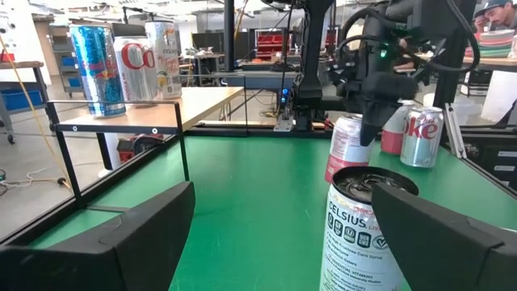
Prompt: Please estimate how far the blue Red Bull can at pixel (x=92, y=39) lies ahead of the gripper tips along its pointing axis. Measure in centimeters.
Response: 29.4

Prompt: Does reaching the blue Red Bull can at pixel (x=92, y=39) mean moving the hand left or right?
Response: left

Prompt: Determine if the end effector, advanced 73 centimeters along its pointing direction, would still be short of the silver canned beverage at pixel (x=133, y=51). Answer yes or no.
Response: no

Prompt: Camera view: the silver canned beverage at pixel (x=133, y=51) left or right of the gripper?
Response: left

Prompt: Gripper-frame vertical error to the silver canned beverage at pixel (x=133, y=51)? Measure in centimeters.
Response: up by 5.8

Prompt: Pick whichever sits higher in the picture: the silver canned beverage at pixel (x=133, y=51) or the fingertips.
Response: the silver canned beverage at pixel (x=133, y=51)

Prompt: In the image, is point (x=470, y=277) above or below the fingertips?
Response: below

